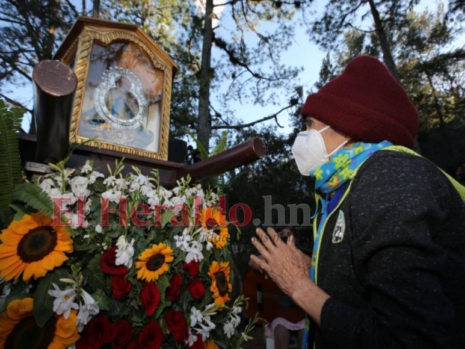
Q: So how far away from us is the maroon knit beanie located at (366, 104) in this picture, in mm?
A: 771 millimetres.
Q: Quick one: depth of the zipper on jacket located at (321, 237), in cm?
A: 78.7 centimetres.
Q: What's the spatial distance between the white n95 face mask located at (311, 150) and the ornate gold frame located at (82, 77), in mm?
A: 588 millimetres.
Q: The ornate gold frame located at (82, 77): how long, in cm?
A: 38.8 centimetres.
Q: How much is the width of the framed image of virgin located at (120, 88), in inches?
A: 11.5 inches.
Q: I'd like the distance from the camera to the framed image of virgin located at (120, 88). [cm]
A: 104.5 centimetres.
